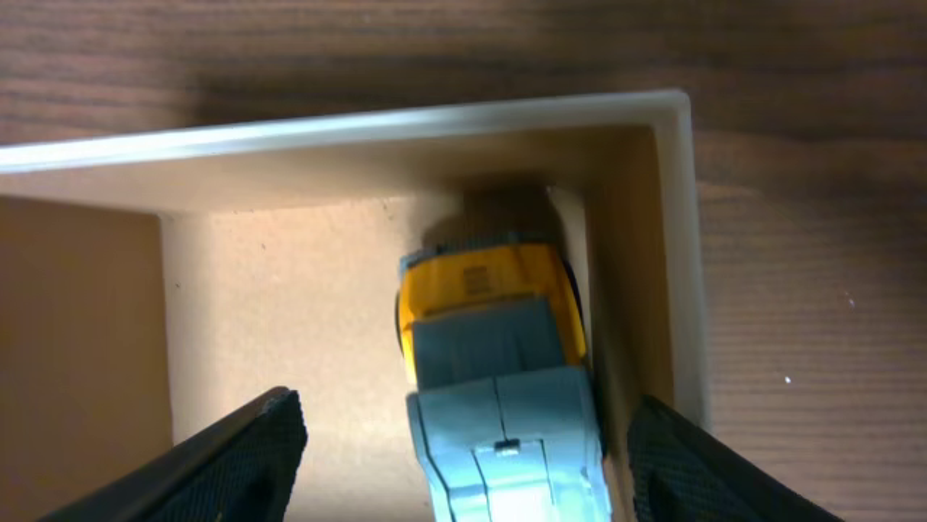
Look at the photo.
I'd like the distance from the camera to the container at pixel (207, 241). Answer: 20.1 cm
If I wanted my jaws lined up with the container, how far would I slide sideways? Answer: left 10.9 cm
